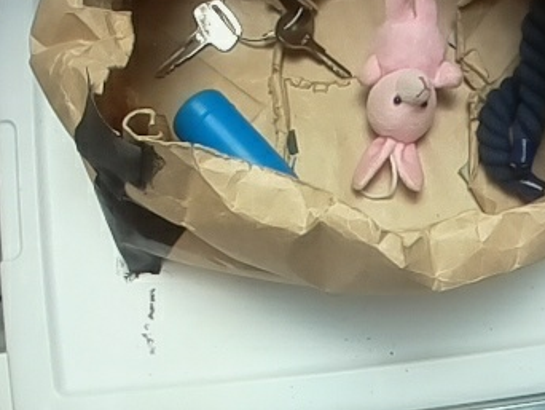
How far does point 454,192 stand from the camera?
27.3 centimetres

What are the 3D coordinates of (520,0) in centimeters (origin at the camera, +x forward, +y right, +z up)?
(29.0, 13.7, 11.5)

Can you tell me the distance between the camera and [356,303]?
27.7 centimetres

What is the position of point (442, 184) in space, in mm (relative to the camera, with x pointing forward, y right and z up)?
(275, 89, 12)

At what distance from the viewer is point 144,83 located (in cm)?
31.3

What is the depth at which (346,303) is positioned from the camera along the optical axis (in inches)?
10.95

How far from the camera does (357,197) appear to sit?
279mm

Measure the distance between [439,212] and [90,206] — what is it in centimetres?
19.2

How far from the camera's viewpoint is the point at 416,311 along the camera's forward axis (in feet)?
0.896

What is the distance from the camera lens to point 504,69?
285mm

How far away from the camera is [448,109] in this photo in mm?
284

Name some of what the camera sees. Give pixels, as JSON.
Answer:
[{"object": "white lid", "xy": [372, 342]}, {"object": "rope", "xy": [529, 94]}]
